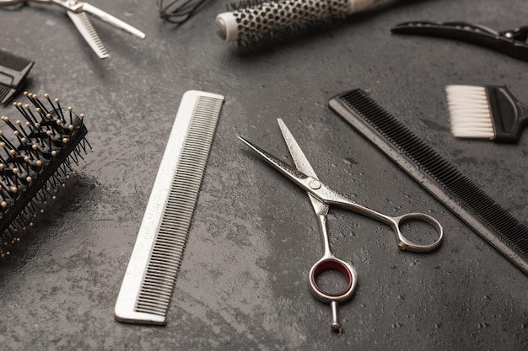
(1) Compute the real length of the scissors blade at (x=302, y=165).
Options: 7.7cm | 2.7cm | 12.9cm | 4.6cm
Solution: 7.7cm
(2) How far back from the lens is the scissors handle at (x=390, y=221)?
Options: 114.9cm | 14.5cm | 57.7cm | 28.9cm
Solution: 57.7cm
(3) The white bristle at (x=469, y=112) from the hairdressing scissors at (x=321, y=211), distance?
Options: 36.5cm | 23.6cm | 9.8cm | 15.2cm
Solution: 15.2cm
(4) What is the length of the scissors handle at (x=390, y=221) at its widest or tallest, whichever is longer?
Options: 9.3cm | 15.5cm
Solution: 9.3cm
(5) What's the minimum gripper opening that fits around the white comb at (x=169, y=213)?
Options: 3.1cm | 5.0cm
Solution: 3.1cm
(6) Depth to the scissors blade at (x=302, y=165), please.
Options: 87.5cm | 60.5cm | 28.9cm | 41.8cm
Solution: 60.5cm
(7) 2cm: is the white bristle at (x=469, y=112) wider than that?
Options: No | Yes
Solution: Yes
